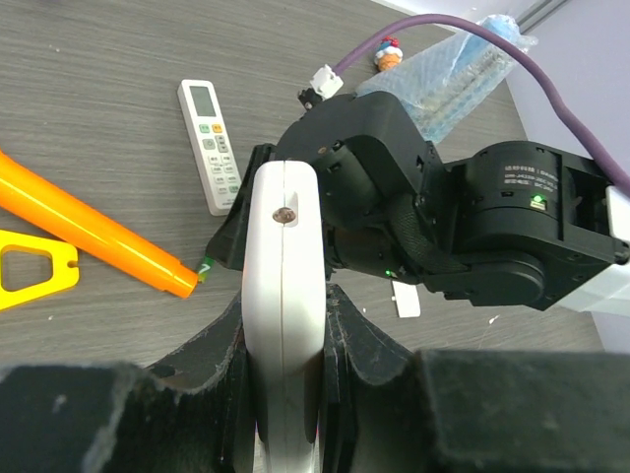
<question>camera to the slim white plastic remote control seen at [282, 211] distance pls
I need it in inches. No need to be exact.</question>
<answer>Approximately 4 inches.</answer>
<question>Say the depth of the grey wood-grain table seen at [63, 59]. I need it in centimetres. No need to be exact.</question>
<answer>The depth is 40 centimetres.</answer>
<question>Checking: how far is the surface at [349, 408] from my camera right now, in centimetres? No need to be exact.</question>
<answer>Around 7 centimetres.</answer>
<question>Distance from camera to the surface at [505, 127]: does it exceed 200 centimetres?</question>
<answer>no</answer>
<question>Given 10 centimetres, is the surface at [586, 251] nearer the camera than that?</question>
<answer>no</answer>
